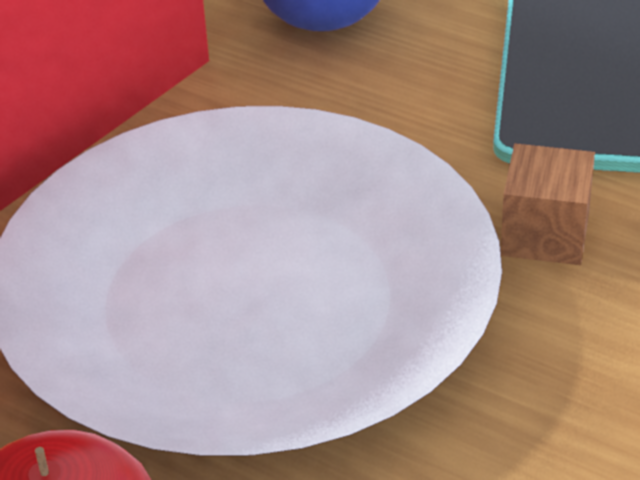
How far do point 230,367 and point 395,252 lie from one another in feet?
0.280

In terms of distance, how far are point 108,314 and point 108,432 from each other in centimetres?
8.1

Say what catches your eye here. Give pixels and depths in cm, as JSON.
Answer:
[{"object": "block", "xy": [547, 204], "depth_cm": 60.7}]

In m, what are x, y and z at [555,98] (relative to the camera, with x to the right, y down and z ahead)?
(0.103, -0.062, 0.692)

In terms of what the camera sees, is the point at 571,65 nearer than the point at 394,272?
No

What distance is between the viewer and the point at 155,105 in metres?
0.713

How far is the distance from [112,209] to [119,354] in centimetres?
7.6

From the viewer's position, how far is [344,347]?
1.933 feet

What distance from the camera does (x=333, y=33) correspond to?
2.463ft

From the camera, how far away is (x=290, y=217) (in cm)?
64.6

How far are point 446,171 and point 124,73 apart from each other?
154 millimetres

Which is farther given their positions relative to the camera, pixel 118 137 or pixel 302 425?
pixel 118 137

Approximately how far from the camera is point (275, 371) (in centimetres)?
58.1

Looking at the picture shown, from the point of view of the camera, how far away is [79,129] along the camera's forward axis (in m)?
0.682

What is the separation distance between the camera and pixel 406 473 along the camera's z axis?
0.548 metres

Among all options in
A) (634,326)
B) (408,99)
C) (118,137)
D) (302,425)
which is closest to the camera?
(302,425)

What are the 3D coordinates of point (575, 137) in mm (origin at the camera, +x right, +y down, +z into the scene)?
(108, -43, 671)

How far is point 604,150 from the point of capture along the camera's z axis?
66.4 cm
